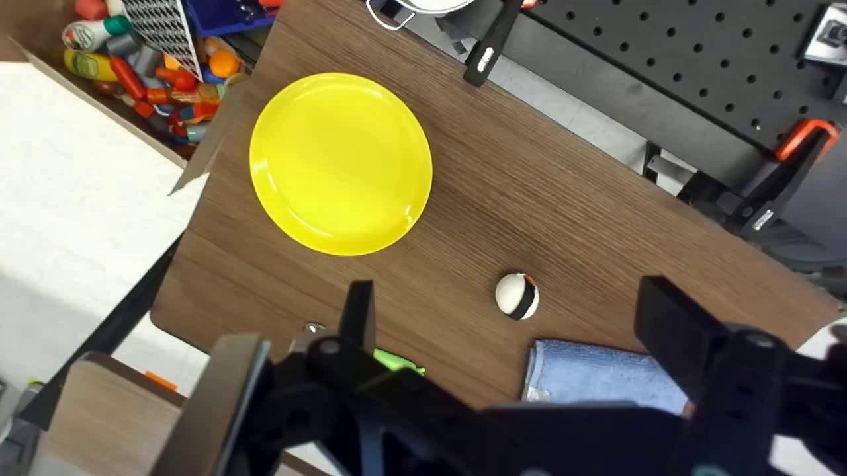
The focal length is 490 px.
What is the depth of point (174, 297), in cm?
58.5
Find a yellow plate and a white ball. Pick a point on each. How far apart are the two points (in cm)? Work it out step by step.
Yellow plate: at (339, 147), depth ≈ 49.8 cm
White ball: at (516, 293), depth ≈ 50.1 cm
Gap in the image plane ≈ 23.6 cm
Depth gap = 50.1 - 49.8 = 0.3 cm
Distance = √(gap in the image plane² + depth gap²) = √(23.6² + 0.3²) = 23.6 cm
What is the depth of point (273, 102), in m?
0.470
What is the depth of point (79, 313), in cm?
171.0
